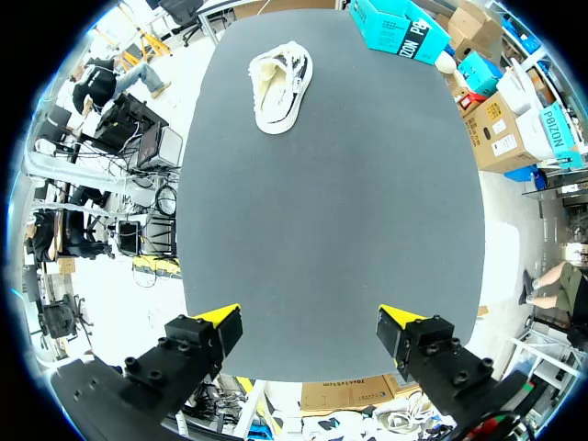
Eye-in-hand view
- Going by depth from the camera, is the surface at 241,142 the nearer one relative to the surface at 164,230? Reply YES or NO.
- YES
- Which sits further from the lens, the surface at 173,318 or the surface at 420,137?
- The surface at 173,318 lies farther out.
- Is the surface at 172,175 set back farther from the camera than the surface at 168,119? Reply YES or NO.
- NO
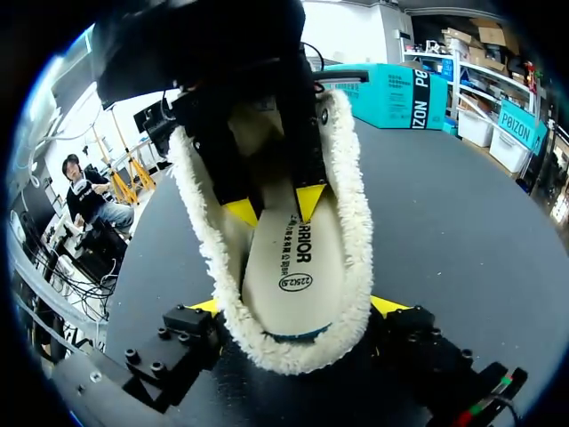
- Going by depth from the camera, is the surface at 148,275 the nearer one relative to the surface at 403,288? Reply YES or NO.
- NO
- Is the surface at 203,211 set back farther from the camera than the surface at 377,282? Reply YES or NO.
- NO
